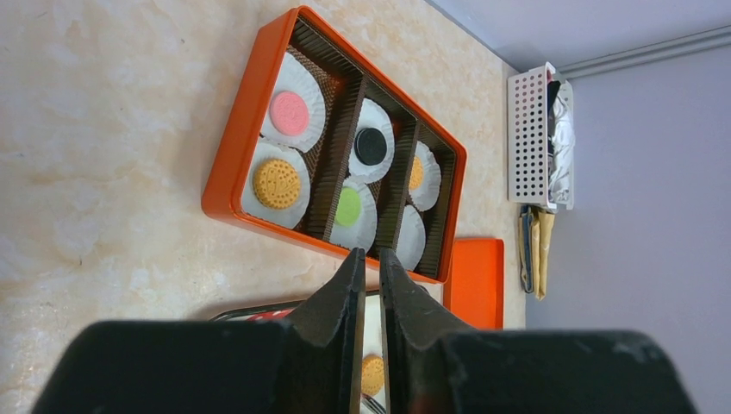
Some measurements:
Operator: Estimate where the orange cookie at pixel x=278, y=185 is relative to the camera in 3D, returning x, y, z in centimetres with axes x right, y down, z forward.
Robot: (-9.0, -2.1, 35.7)
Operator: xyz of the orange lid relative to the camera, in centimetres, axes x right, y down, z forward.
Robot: (18.6, 14.5, 67.9)
